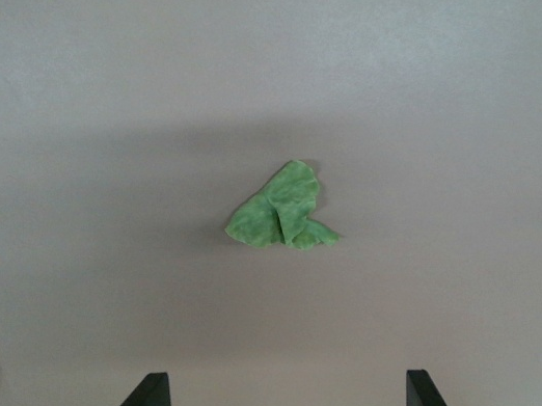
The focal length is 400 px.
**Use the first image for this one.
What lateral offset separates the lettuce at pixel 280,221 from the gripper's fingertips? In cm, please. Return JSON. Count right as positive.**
{"right_cm": -2.6}

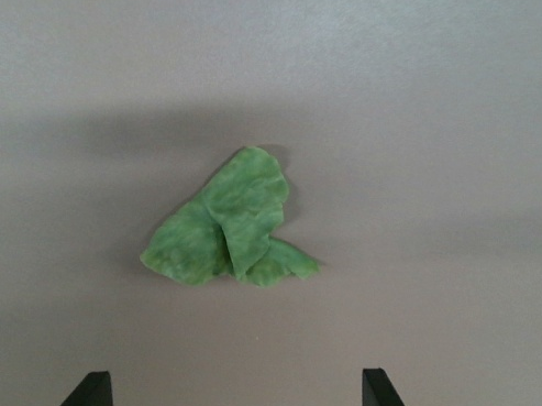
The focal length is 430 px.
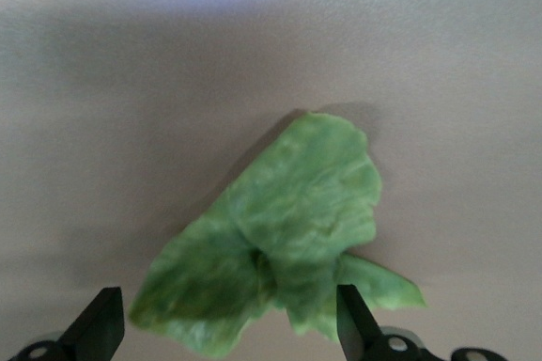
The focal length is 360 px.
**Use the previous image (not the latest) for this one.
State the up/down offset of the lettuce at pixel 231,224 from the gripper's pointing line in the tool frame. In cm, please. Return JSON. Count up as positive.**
{"up_cm": 4.0}

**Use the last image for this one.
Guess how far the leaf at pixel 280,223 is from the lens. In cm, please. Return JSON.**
{"estimate_cm": 14.5}

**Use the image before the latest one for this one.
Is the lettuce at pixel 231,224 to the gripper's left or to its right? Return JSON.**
{"estimate": "left"}

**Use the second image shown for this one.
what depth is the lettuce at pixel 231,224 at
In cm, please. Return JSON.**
{"estimate_cm": 30.3}

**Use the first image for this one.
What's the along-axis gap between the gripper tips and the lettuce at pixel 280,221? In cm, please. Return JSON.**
{"estimate_cm": 30.3}

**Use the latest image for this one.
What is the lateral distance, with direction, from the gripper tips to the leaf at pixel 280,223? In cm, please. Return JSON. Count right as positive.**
{"right_cm": 2.1}

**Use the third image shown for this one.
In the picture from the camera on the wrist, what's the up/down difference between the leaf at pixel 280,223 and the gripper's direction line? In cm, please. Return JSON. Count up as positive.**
{"up_cm": 3.6}

